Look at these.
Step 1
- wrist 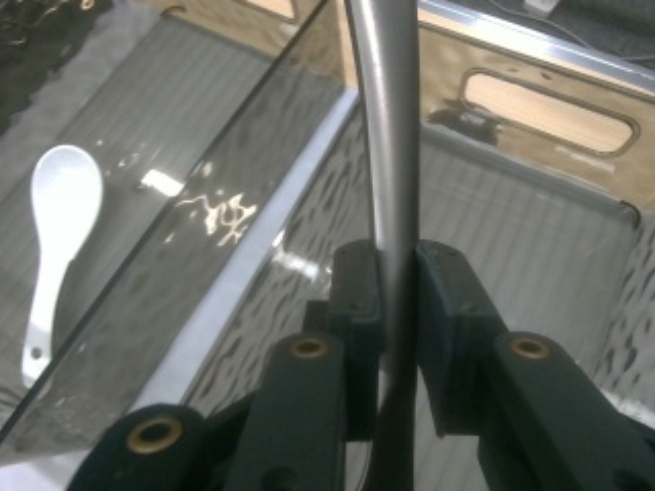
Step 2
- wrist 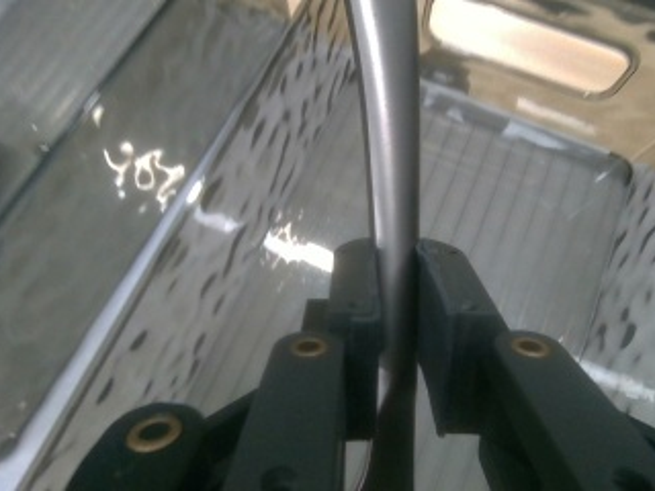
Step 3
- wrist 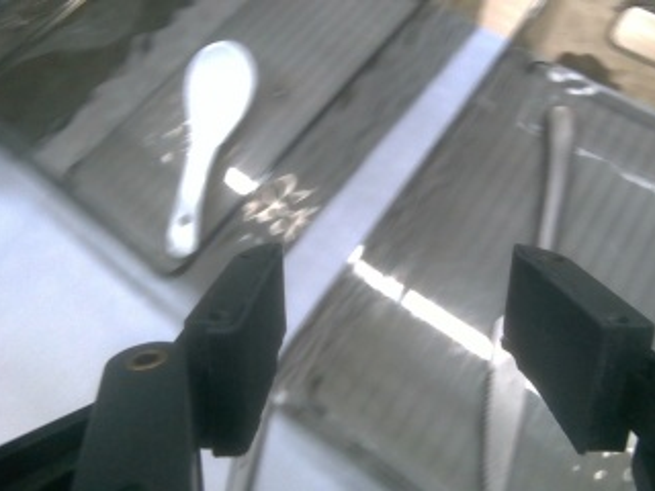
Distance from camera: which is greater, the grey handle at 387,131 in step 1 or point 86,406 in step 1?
point 86,406 in step 1
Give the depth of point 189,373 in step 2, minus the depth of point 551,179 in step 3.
-2.4 in
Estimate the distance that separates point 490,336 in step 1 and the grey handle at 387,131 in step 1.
1.6 in
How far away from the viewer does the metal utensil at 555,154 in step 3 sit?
10.0 in
